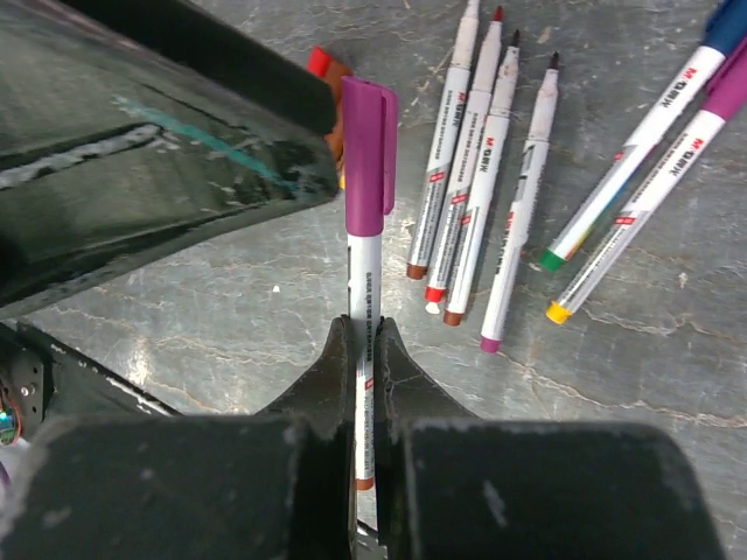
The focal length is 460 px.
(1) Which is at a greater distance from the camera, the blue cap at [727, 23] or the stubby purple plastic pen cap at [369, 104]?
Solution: blue cap
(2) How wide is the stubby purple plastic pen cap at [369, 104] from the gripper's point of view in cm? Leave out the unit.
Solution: 1.3
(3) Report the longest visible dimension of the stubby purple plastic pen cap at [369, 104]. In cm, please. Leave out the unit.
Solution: 3.9
